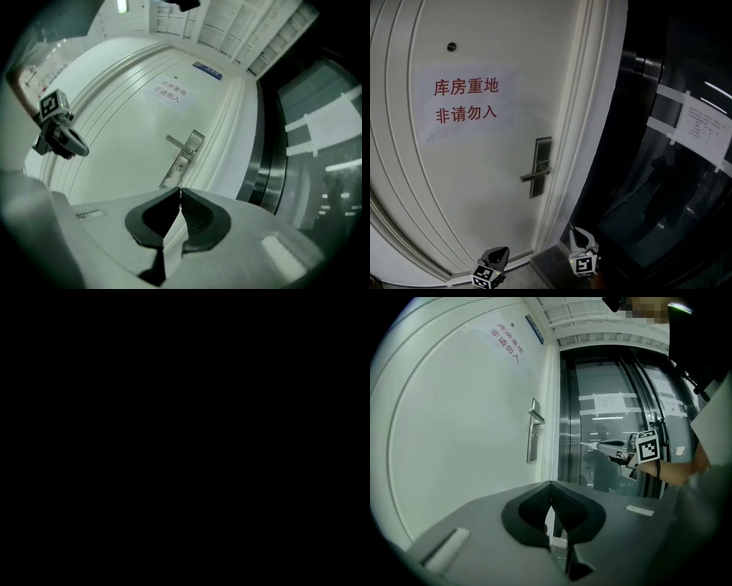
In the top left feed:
Tell me the distance between the lever handle at pixel <176, 141> and the keyhole at pixel <179, 166>. I need it in centimetres. Digits only.
11.8

How far from the camera would you say the keyhole at pixel <179, 166> is, in centimetres? Digits only.
37.8

Give me the range from the camera to the lever handle at pixel <176, 141>. I need it in centimetres. Digits only.
35.3

What depth would a depth sensor at the camera report for the spot at pixel <164, 165>, in centimetres? Digits only.
38.0

